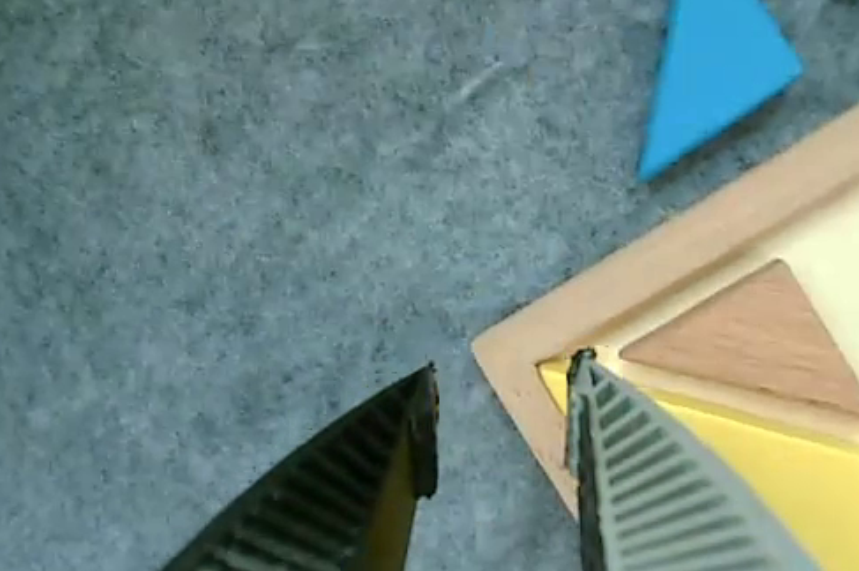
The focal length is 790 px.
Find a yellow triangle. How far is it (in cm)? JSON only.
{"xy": [831, 490], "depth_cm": 14.8}
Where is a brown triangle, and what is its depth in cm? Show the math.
Location: (757, 335)
Opposite edges: (750, 386), (779, 261)
Apparent size = sqrt((779 - 750)^2 + (386 - 261)^2) = 128 px
Physical size ≈ 2.5 cm
Depth = focal length * physical size / apparent size = 790 * 2.5 / 128 = 15.4 cm
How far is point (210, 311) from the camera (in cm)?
17.4
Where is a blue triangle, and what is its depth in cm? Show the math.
Location: (731, 59)
Opposite edges: (667, 46), (800, 74)
Apparent size = sqrt((800 - 667)^2 + (74 - 46)^2) = 136 px
Physical size ≈ 2.3 cm
Depth = focal length * physical size / apparent size = 790 * 2.3 / 136 = 13.4 cm
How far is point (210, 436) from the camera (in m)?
0.178
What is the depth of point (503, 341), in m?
0.157
